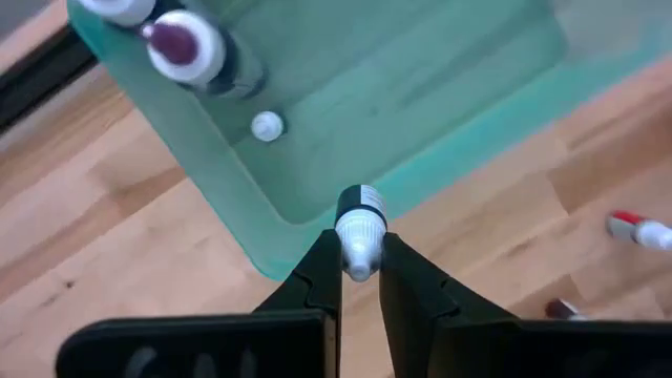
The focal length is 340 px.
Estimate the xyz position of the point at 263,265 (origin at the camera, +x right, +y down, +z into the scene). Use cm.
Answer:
(-4.2, 4.1, 19.2)

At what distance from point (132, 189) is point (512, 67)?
0.935ft

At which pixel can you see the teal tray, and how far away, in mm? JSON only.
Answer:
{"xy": [421, 116], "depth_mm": 240}

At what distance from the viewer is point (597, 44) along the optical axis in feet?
0.759

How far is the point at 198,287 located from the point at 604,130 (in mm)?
327

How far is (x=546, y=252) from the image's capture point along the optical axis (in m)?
0.264

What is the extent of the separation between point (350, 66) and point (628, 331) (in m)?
0.222

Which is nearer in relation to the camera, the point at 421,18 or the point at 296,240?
the point at 421,18

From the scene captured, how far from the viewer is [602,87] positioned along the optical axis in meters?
0.238

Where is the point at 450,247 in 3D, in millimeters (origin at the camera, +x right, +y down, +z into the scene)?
(87, 42, 262)

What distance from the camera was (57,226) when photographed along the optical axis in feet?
0.832

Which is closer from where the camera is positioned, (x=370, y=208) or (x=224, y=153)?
(x=370, y=208)

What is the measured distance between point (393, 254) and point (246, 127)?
183 millimetres

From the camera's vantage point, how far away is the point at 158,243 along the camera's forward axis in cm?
25.8

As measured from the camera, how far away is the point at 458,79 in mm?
235

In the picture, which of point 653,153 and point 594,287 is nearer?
point 653,153

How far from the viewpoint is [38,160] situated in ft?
0.793

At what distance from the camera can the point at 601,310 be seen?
0.902 ft

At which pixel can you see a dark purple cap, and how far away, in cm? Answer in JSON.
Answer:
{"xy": [185, 44], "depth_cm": 13.3}
